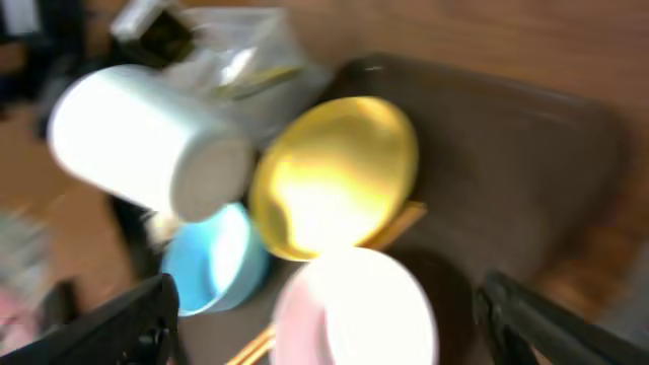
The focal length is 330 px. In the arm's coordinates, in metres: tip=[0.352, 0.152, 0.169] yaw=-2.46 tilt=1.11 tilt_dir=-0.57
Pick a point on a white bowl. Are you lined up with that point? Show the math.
White bowl: pixel (355, 308)
Spot straight below the gripper: (441, 349)
Offset right in the picture ≈ -0.071 m
Offset up in the picture ≈ 0.037 m
Picture right, in the arm's axes = (cos(yaw), sin(yaw)) = (cos(-2.46), sin(-2.46)) = (-0.777, -0.630)
Picture up, in the arm's axes = (-sin(yaw), cos(yaw)) = (0.630, -0.777)
Move = offset right * picture right + offset up * picture up = -0.071 * (-0.777, -0.630) + 0.037 * (0.630, -0.777) = (0.078, 0.016) m
Target = tip + move = (0.352, 0.152) + (0.078, 0.016) = (0.430, 0.168) m
Distance to move = sqrt(0.078^2 + 0.016^2) = 0.080 m
Lined up (within 0.02 m)? 0.080 >= 0.02, so no
